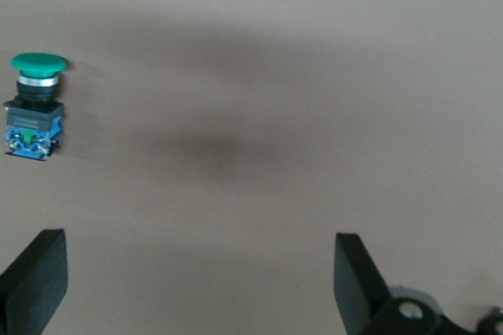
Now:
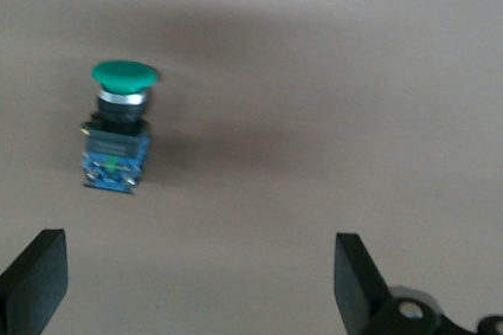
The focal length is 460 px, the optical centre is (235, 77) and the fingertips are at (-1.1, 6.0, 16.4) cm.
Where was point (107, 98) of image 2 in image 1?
[23, 81]
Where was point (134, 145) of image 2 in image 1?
[45, 121]
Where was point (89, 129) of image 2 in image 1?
[9, 106]
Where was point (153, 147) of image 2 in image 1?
[65, 123]
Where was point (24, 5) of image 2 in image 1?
out of view
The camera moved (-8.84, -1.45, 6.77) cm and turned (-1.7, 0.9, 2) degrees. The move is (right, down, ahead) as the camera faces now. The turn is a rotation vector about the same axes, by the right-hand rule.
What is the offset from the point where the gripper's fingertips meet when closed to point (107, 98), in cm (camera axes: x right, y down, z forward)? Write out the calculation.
In image 1: (23, 81)
Lens distortion: small
Without the rotation = (23, 81) rotated by (1.7, -0.9, -2) degrees = (14, 75)
Disparity in x = 14 - 107 = -93 px
Pixels from centre = 14 - 235 = -221 px
Depth = (focal length × move right - pixels from centre × move ahead) / disparity = (460 × (-8.84) - (-221) × 6.77) / (-93) = (-4066.4 - (-1496.17)) / (-93) = -2570.23 / (-93) = 27.6 cm
Right of the camera = (x - centre x) × depth / focal length = (107 - 235) × 27.6 / 460 = -7.7 cm
Down from the camera = (y - centre y) × depth / focal length = (98 - 77) × 27.6 / 460 = 1.3 cm
From the fingertips = (right, down, depth) - fingertips = (-7.7, 1.3, 27.6) - (-1.1, 6.0, 16.4) = (-6.6, -4.7, 11.2) cm
Would closing now pinch that exact spot? no
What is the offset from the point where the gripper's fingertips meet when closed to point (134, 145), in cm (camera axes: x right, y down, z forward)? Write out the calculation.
In image 1: (45, 121)
Lens distortion: small
Without the rotation = (45, 121) rotated by (1.7, -0.9, -2) degrees = (38, 114)
Disparity in x = 38 - 134 = -96 px
Pixels from centre = 38 - 235 = -197 px
Depth = (focal length × move right - pixels from centre × move ahead) / disparity = (460 × (-8.84) - (-197) × 6.77) / (-96) = (-4066.4 - (-1333.69)) / (-96) = -2732.71 / (-96) = 28.5 cm
Right of the camera = (x - centre x) × depth / focal length = (134 - 235) × 28.5 / 460 = -6.3 cm
Down from the camera = (y - centre y) × depth / focal length = (145 - 77) × 28.5 / 460 = 4.2 cm
From the fingertips = (right, down, depth) - fingertips = (-6.3, 4.2, 28.5) - (-1.1, 6.0, 16.4) = (-5.2, -1.8, 12.1) cm
Would closing now pinch that exact spot? no
